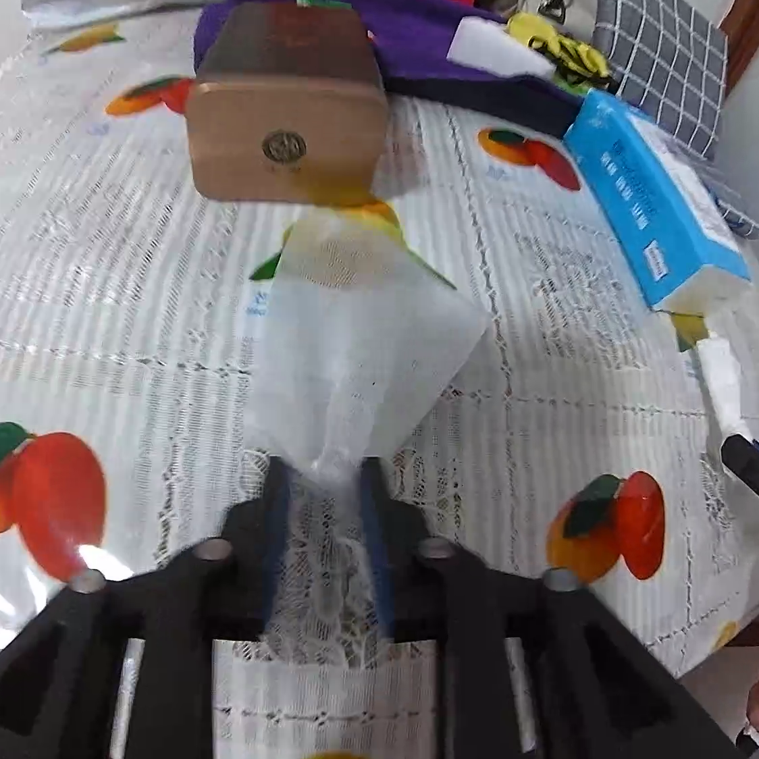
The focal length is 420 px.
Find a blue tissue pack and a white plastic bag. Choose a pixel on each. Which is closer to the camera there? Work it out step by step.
Blue tissue pack: pixel (646, 195), depth ≈ 18.0 cm
White plastic bag: pixel (364, 335), depth ≈ 15.7 cm
Comparison: 15.7 < 18.0
Closer: white plastic bag
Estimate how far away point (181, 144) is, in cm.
19.5
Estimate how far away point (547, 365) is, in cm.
16.7
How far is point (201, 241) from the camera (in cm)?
16.9
